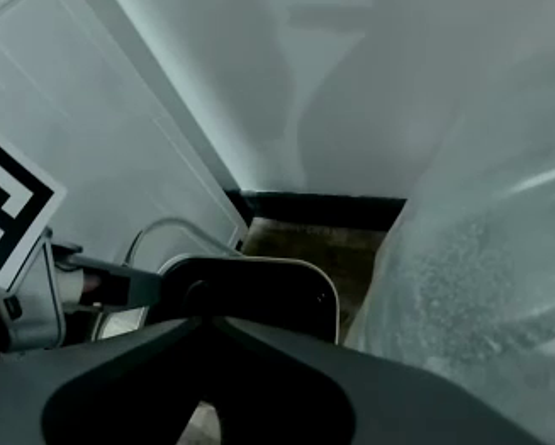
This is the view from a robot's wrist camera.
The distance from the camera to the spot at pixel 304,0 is 7 inches.
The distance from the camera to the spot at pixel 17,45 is 5 inches.
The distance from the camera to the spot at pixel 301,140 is 13 inches.
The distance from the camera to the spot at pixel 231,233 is 20 inches.
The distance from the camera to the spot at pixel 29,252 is 3 inches.
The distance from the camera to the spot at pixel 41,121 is 6 inches.
